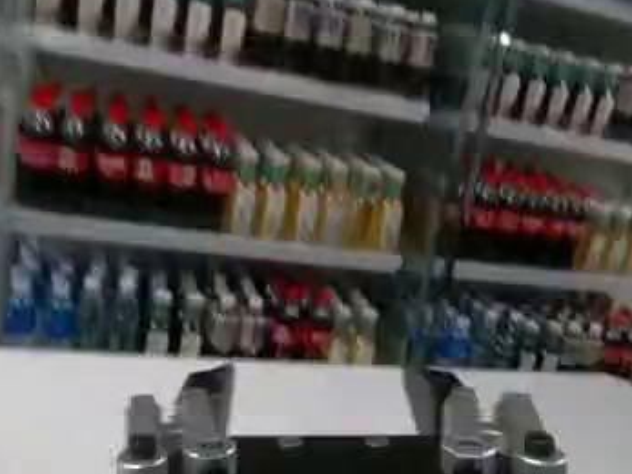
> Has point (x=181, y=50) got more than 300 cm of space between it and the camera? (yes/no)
no
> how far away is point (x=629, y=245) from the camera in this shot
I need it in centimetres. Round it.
about 171 cm
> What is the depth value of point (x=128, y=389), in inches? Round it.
about 20 in
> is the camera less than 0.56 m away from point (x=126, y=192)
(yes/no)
no
